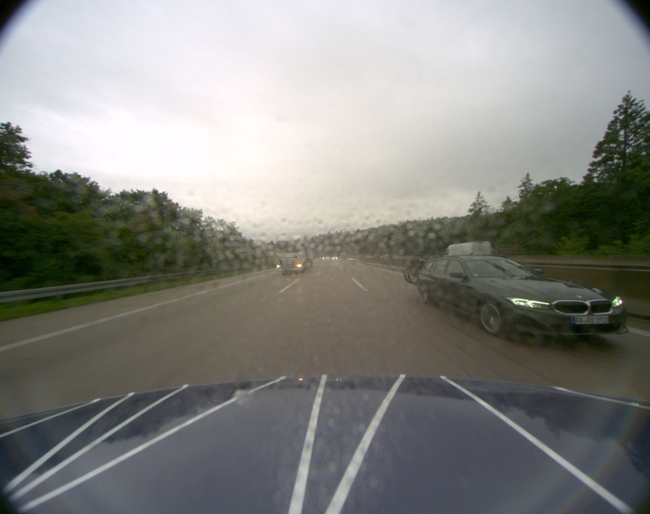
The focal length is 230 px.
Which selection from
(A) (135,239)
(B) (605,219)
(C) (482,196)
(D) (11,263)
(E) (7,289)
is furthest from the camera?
(C) (482,196)

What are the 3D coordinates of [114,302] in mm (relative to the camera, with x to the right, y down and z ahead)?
(-8824, 1921, 9619)

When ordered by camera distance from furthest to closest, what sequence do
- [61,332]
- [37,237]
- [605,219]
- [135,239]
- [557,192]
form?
[605,219] > [557,192] > [135,239] > [37,237] > [61,332]

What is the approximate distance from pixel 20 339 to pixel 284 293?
24.6 feet

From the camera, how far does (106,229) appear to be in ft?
46.3

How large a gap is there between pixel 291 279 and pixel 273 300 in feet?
28.0

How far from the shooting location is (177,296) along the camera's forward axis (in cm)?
1069

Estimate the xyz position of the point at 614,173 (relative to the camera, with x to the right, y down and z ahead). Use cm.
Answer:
(5418, -1551, 4354)

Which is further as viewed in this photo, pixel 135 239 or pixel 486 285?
pixel 135 239

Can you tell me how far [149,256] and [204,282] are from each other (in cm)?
401

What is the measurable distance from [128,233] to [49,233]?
4548mm

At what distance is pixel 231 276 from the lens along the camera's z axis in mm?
21326

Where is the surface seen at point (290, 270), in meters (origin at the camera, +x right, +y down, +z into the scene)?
(-3.24, 1.31, 21.54)

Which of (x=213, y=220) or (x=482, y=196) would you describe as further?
(x=482, y=196)

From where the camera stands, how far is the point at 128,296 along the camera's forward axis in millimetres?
10502

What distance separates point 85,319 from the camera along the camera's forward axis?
6.85m

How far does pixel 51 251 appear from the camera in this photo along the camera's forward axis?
36.5 feet

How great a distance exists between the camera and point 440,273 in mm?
8285

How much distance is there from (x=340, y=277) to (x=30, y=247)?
1647 cm

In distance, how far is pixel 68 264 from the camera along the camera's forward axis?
11.7 metres

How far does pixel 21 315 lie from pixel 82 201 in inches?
1699

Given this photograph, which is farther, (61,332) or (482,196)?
(482,196)

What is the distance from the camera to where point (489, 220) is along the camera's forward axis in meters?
72.7
